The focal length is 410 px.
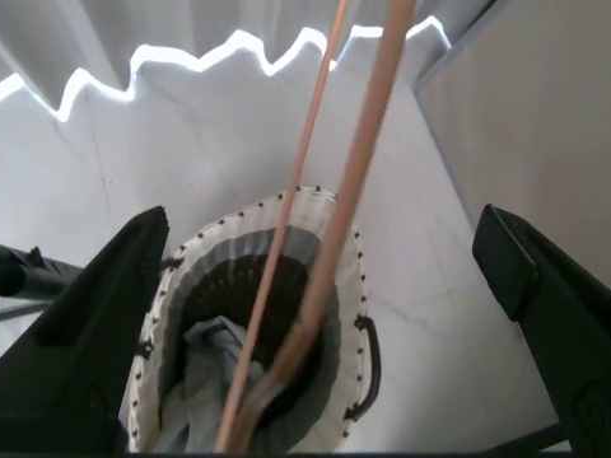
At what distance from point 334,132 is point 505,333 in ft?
2.460

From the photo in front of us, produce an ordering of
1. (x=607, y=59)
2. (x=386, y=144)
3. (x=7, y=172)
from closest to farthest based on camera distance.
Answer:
(x=607, y=59), (x=7, y=172), (x=386, y=144)

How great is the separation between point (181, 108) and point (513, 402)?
1217 millimetres

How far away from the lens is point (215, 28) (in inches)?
39.96

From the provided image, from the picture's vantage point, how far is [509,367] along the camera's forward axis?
1146mm

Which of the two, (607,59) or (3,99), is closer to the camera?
(607,59)

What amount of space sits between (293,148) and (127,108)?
461 mm

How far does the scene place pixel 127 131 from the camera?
107.6cm

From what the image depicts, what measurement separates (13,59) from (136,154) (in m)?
0.331

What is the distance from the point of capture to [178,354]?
0.837 m

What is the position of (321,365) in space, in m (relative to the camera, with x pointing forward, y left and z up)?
(0.829, -0.031, -0.277)

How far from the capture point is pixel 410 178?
1.211 m

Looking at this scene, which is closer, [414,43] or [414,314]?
[414,314]

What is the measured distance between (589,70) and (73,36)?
109.2cm

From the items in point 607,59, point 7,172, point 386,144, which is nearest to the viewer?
point 607,59

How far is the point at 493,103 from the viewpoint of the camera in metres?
1.053

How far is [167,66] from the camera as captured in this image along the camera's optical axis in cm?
111.3

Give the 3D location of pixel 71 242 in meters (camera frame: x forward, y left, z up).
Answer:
(0.992, 0.581, -0.033)

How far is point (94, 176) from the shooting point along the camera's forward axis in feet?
3.397

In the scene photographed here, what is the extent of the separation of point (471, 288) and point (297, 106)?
28.37 inches

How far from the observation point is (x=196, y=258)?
697 millimetres

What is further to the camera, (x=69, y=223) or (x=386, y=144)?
(x=386, y=144)

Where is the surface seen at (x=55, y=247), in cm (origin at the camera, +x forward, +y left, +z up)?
(98.1, 61.7, -4.6)
